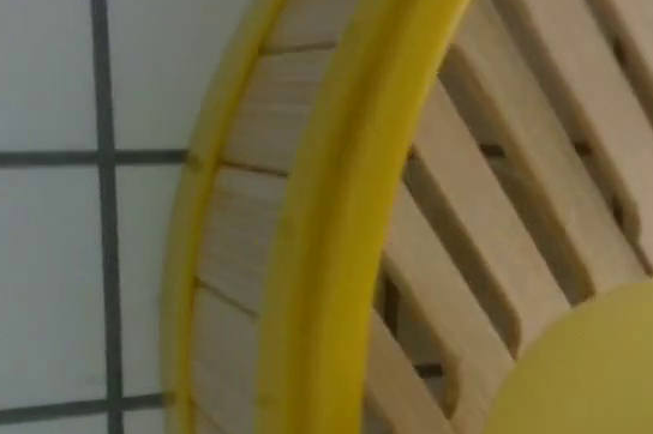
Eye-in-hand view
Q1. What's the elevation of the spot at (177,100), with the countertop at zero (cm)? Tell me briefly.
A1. Its height is 0.0 centimetres.

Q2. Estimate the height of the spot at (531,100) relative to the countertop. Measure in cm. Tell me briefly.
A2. It's 2.8 centimetres up.

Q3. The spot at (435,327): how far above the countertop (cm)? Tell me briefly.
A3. Its height is 2.9 centimetres.

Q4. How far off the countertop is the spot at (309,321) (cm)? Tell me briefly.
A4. Its height is 6.3 centimetres.

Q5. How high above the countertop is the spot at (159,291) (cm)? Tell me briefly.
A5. It's 0.0 centimetres up.

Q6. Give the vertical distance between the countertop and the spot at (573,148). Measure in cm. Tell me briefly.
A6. It's 2.8 centimetres up.

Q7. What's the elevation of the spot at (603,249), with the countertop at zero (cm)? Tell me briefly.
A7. Its height is 2.8 centimetres.

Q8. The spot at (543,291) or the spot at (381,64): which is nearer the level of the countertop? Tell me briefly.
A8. It's the spot at (543,291).

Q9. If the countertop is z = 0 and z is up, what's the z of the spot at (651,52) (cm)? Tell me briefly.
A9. It's 2.9 centimetres up.

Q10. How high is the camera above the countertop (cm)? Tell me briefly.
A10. It's 17.3 centimetres up.

